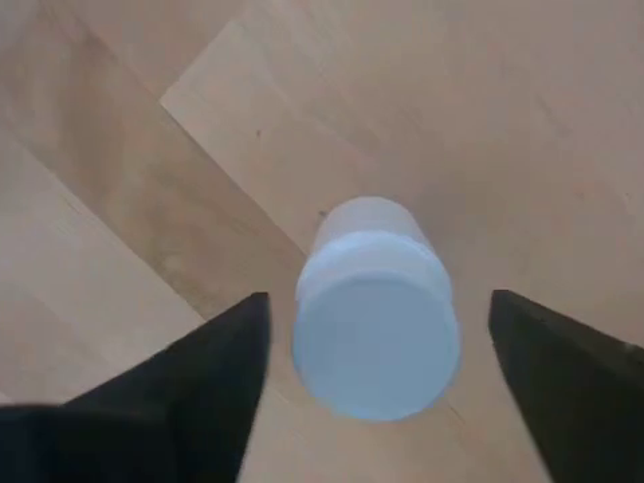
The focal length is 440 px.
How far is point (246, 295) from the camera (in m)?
0.171
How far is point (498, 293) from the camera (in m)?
0.102
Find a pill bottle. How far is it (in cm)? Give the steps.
Location: (374, 322)
Endpoints: (297, 309), (454, 309)
Apparent size = 454 - 297 = 157 px
True size: about 3.6 cm
Distance from the camera = focal length * true size / apparent size = 440 * 3.6 / 157 = 10.1 cm
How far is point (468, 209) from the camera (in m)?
0.155
